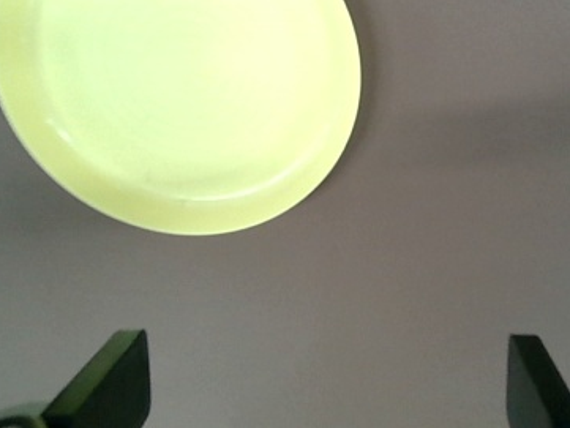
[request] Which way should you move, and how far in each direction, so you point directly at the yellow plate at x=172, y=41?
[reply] Left by 91 mm / up by 86 mm.
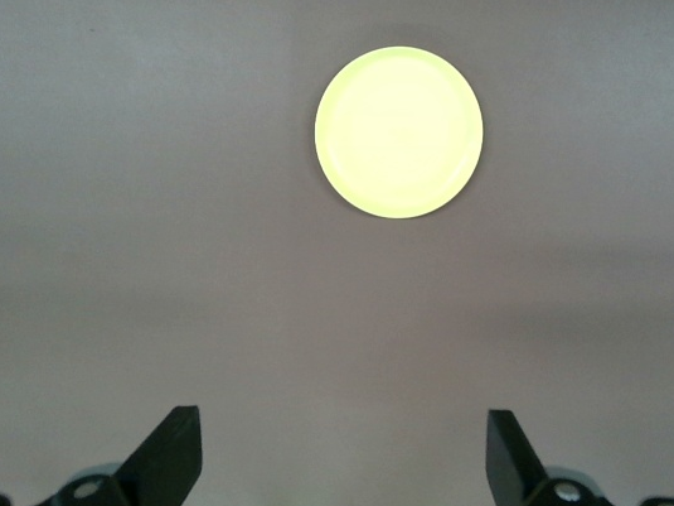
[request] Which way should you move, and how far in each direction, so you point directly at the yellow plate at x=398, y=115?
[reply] Right by 34 mm / up by 158 mm.
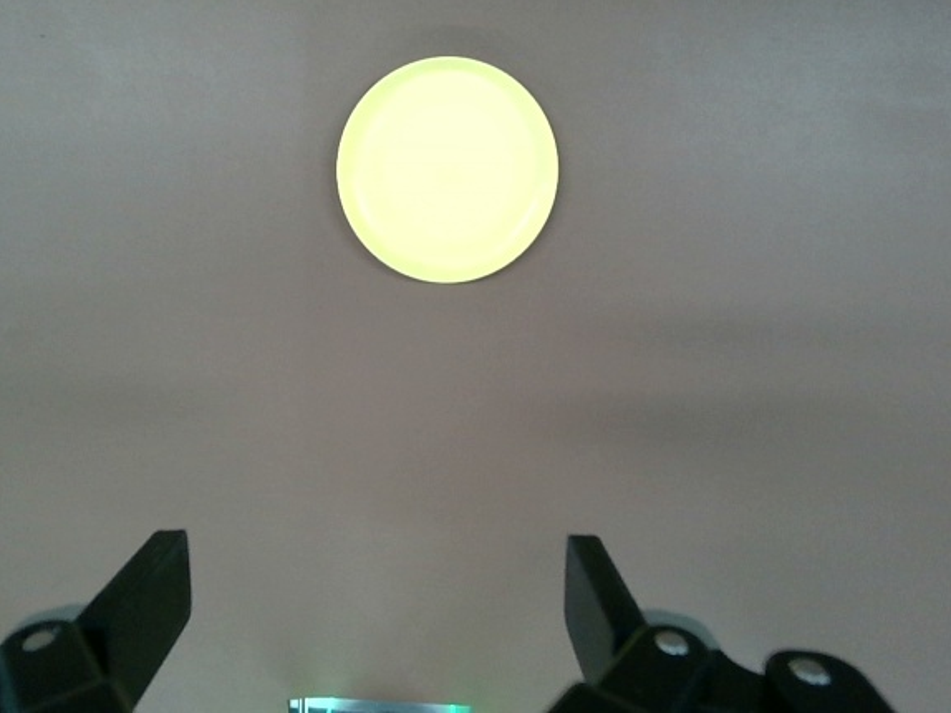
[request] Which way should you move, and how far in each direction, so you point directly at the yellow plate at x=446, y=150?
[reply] Right by 31 mm / up by 156 mm.
